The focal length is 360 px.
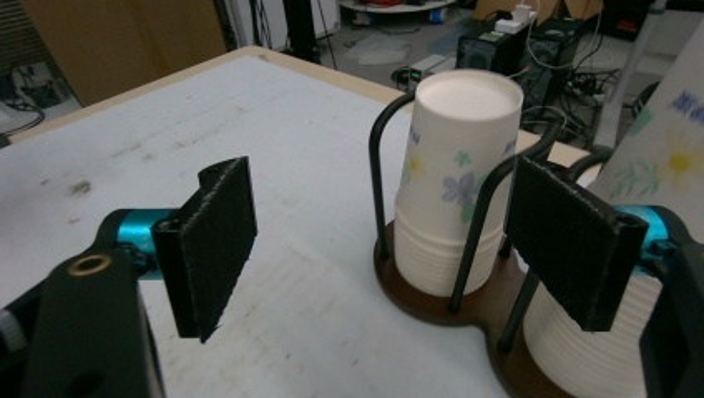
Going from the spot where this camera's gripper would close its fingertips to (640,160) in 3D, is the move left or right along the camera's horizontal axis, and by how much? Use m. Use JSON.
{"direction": "right", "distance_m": 0.098}

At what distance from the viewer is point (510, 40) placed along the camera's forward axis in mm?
1465

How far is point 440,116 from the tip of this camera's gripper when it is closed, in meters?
0.087

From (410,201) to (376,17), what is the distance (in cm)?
306.8

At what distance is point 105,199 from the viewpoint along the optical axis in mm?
371

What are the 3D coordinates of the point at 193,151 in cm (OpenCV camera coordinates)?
(-18.8, -5.6, 42.8)

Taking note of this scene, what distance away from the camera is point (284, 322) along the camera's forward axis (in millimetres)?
255

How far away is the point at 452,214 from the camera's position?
202mm

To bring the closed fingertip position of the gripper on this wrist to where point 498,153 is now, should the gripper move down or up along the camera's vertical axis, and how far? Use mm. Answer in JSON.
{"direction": "up", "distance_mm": 29}

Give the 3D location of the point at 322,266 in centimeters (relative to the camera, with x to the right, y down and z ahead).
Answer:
(-2.3, 5.4, 28.9)

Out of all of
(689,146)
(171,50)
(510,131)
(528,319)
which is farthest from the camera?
(171,50)

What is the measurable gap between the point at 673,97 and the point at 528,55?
1.646 metres

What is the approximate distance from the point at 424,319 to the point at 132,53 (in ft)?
6.339

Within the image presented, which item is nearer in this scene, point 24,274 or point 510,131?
point 510,131

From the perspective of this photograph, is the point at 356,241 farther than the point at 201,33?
No

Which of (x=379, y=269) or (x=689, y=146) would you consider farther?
(x=379, y=269)

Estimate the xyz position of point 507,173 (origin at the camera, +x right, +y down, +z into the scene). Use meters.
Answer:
(0.072, -0.012, 0.166)

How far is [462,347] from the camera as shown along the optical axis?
0.764ft

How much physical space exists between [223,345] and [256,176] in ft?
0.611

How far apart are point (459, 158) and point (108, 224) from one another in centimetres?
15.0

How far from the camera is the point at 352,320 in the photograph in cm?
25.2

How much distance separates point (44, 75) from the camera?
182.5cm

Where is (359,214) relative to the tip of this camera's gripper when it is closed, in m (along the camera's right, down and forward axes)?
(-0.002, 0.008, 0.218)

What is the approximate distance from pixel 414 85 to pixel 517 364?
1.809 metres

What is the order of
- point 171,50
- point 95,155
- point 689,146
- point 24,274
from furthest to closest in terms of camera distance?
point 171,50, point 95,155, point 24,274, point 689,146

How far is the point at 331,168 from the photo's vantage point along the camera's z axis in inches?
15.14

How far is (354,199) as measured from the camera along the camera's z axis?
345 millimetres
